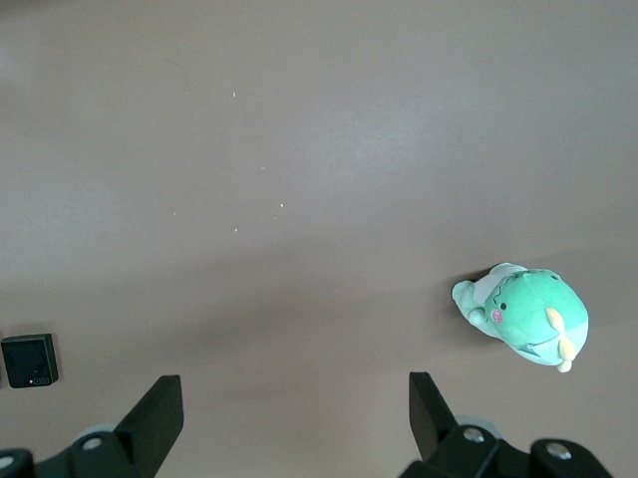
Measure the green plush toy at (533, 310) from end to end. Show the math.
Real size ~ 15.1 cm
Opposite edges: (481, 278), (584, 343)
Apparent size = sqrt((584 - 481)**2 + (343 - 278)**2) = 122 px
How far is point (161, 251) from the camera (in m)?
0.60
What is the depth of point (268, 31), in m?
0.56
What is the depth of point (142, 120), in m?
0.58
